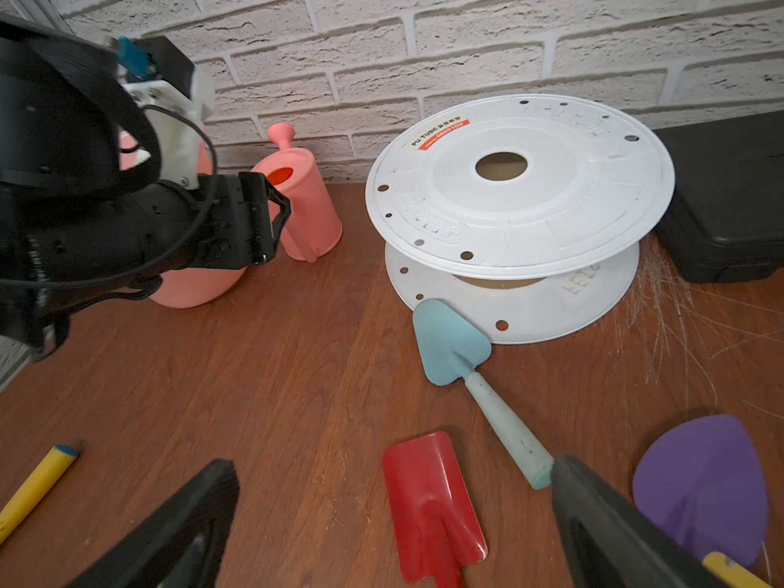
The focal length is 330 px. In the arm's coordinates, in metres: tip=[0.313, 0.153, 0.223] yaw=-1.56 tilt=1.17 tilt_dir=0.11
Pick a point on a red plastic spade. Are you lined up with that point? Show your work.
Red plastic spade: pixel (441, 542)
Going straight down, the gripper lands at: (460, 545)
Offset right in the image ≈ -0.015 m
Offset up in the image ≈ 0.002 m
Image right, in the arm's axes = (cos(yaw), sin(yaw)) = (cos(-1.56), sin(-1.56)) = (0.011, -1.000)
Image up, in the arm's axes = (-sin(yaw), cos(yaw)) = (1.000, 0.011)
Move = offset right × image right + offset up × image up = -0.015 × (0.011, -1.000) + 0.002 × (1.000, 0.011) = (0.002, 0.015) m
Target = tip + move = (0.313, 0.153) + (0.002, 0.015) = (0.315, 0.168) m
Distance to move = √(0.002² + 0.015²) = 0.015 m
Lined up (within 0.02 m)? 0.015 < 0.02, so yes
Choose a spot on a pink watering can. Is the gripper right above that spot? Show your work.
Pink watering can: pixel (310, 235)
Going straight down, the gripper lands at: (460, 545)
Offset right in the image ≈ -0.165 m
Offset up in the image ≈ 0.326 m
Image right, in the arm's axes = (cos(yaw), sin(yaw)) = (cos(-1.56), sin(-1.56)) = (0.011, -1.000)
Image up, in the arm's axes = (-sin(yaw), cos(yaw)) = (1.000, 0.011)
Move = offset right × image right + offset up × image up = -0.165 × (0.011, -1.000) + 0.326 × (1.000, 0.011) = (0.324, 0.169) m
Target = tip + move = (0.313, 0.153) + (0.324, 0.169) = (0.637, 0.322) m
Distance to move = √(0.324² + 0.169²) = 0.365 m
Lined up (within 0.02 m)? 0.365 ≥ 0.02, so no
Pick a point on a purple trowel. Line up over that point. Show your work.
Purple trowel: pixel (699, 491)
Going straight down, the gripper lands at: (460, 545)
Offset right in the image ≈ 0.175 m
Offset up in the image ≈ 0.028 m
Image right, in the arm's axes = (cos(yaw), sin(yaw)) = (cos(-1.56), sin(-1.56)) = (0.011, -1.000)
Image up, in the arm's axes = (-sin(yaw), cos(yaw)) = (1.000, 0.011)
Move = offset right × image right + offset up × image up = 0.175 × (0.011, -1.000) + 0.028 × (1.000, 0.011) = (0.030, -0.175) m
Target = tip + move = (0.313, 0.153) + (0.030, -0.175) = (0.343, -0.022) m
Distance to move = √(0.030² + (-0.175)²) = 0.178 m
Lined up already (within 0.02 m)? 0.178 ≥ 0.02, so no
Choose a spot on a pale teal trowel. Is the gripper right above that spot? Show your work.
Pale teal trowel: pixel (454, 348)
Going straight down, the gripper lands at: (460, 545)
Offset right in the image ≈ 0.013 m
Offset up in the image ≈ 0.155 m
Image right, in the arm's axes = (cos(yaw), sin(yaw)) = (cos(-1.56), sin(-1.56)) = (0.011, -1.000)
Image up, in the arm's axes = (-sin(yaw), cos(yaw)) = (1.000, 0.011)
Move = offset right × image right + offset up × image up = 0.013 × (0.011, -1.000) + 0.155 × (1.000, 0.011) = (0.155, -0.011) m
Target = tip + move = (0.313, 0.153) + (0.155, -0.011) = (0.468, 0.142) m
Distance to move = √(0.155² + (-0.011)²) = 0.155 m
Lined up (within 0.02 m)? 0.155 ≥ 0.02, so no
